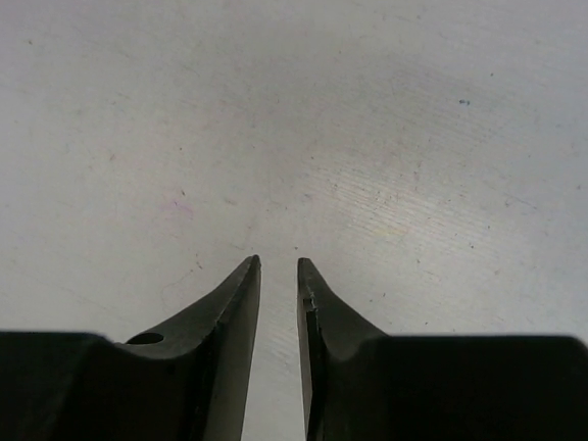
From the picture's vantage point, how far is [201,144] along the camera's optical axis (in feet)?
1.007

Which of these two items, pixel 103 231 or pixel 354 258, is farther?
pixel 103 231

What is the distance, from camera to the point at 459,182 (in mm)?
280

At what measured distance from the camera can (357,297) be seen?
0.285 meters

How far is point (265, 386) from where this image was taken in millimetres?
289

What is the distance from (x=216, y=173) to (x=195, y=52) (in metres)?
0.097

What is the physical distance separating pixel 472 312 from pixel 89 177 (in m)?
0.306

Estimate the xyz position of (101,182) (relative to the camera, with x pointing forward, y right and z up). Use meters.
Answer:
(0.316, -0.153, 0.030)

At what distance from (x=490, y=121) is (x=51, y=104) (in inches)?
13.44

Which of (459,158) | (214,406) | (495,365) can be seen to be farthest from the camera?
(459,158)

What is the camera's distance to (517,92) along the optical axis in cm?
27.9

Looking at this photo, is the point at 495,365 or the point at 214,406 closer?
the point at 495,365

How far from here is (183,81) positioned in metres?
0.312

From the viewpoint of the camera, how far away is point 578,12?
0.276 metres

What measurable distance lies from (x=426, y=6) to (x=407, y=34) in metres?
0.024

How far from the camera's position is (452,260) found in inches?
10.94

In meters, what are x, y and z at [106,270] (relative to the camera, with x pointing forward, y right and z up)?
(0.311, -0.146, -0.039)

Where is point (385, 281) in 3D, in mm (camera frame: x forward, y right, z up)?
(283, 65, -43)

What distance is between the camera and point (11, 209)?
0.325m

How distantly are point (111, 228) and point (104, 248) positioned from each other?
0.056ft

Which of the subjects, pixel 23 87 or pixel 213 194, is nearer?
pixel 213 194

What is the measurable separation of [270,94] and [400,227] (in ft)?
0.453

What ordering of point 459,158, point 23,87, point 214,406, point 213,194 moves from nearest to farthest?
point 214,406 < point 459,158 < point 213,194 < point 23,87
